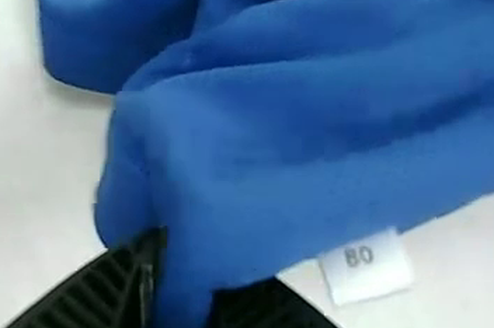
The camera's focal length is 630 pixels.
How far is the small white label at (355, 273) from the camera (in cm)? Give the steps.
Actual size ≈ 2.6 cm
Endpoints: (326, 284), (407, 255)
Size in pixels = √((407 − 326)² + (284 − 255)²) = 86 px
Distance = focal length × actual size / size in pixels = 630 × 2.6 / 86 = 19.0 cm
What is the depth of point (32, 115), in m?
0.201
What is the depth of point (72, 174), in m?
0.204
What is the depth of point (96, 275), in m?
0.115
